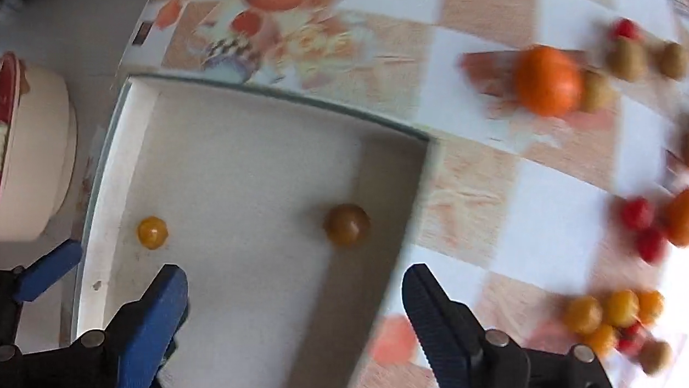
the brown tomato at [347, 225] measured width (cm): 2.4
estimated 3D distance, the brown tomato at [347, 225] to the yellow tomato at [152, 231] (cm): 12.5
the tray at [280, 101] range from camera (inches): 7.1
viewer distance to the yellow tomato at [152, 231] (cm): 20.6
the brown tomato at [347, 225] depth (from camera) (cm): 17.1
